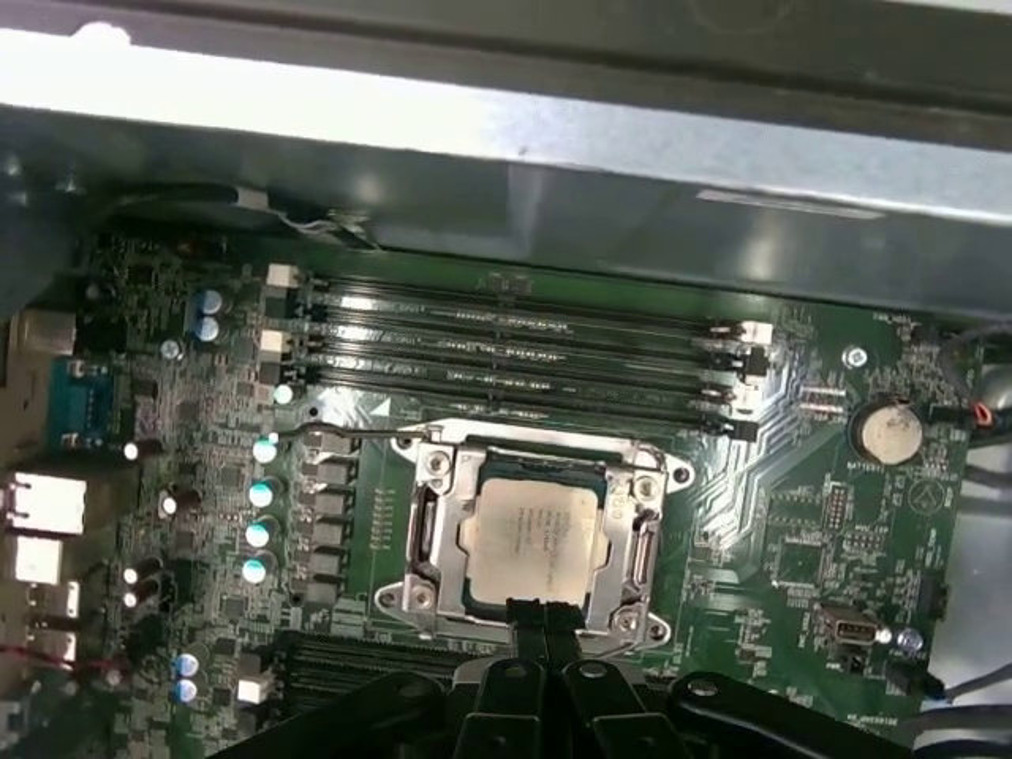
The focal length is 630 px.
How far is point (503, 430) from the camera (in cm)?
21.3
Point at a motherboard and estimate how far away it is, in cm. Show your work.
Position in the image: (377, 446)
Edges: (130, 493), (957, 493)
Span in pixels = 957 - 130 = 827 px
Actual span ≈ 28.9 cm
Depth = focal length × actual span / span in pixels = 630 × 28.9 / 827 = 22.0 cm
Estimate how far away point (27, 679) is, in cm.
20.9
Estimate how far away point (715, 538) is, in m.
0.217
